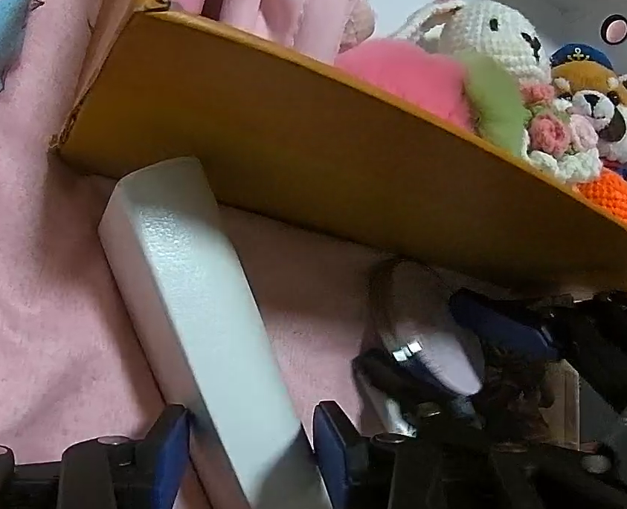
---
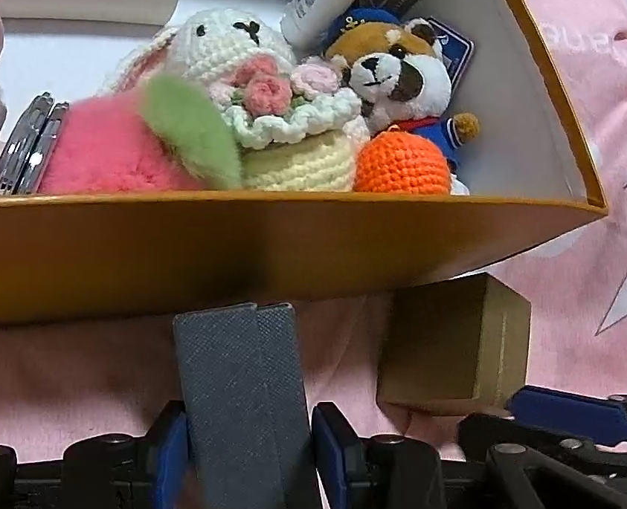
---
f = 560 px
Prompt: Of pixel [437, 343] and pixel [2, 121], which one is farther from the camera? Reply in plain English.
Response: Between pixel [2, 121] and pixel [437, 343], the greater distance from the camera belongs to pixel [437, 343].

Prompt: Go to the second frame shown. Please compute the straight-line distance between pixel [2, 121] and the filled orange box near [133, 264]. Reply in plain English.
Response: Pixel [2, 121] and the filled orange box near [133, 264] sit about 61 mm from each other.

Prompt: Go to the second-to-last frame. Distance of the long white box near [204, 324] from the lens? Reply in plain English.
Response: Looking through the camera, the long white box near [204, 324] is about 136 mm away.

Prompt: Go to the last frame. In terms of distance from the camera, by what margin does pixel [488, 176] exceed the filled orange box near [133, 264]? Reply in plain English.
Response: Pixel [488, 176] sits deeper in the scene than the filled orange box near [133, 264], by 119 mm.

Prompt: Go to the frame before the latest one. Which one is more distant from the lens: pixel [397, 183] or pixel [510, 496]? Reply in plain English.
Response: Of pixel [397, 183] and pixel [510, 496], the more remote from the camera is pixel [397, 183].

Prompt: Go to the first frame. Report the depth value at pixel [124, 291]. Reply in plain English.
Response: Looking through the camera, pixel [124, 291] is about 151 mm away.

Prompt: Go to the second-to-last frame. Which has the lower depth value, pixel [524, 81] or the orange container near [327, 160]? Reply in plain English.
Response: Out of pixel [524, 81] and the orange container near [327, 160], closest to the camera is the orange container near [327, 160].

